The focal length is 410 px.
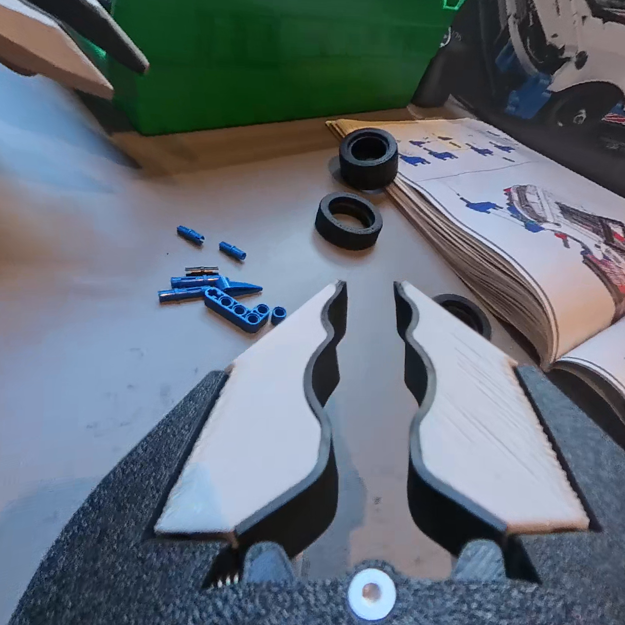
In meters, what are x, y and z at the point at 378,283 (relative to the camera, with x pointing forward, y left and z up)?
(0.257, -0.044, 0.018)

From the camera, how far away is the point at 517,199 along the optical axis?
0.302m

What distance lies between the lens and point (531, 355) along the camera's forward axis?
245 millimetres

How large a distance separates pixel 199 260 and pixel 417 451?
192 millimetres

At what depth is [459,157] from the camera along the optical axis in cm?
34.7

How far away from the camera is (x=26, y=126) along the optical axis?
27.8 centimetres

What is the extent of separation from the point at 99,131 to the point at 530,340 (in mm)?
301

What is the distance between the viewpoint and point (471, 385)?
86 mm

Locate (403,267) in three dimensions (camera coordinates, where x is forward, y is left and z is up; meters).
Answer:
(0.271, -0.063, 0.030)

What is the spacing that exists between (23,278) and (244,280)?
0.313 ft

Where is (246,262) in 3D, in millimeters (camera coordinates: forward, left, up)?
(246, 34, 28)

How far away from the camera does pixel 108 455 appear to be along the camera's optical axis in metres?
0.169

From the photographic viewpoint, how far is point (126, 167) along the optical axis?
0.898 feet

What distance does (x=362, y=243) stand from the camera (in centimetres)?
26.8

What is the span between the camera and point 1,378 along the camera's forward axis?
0.594 feet
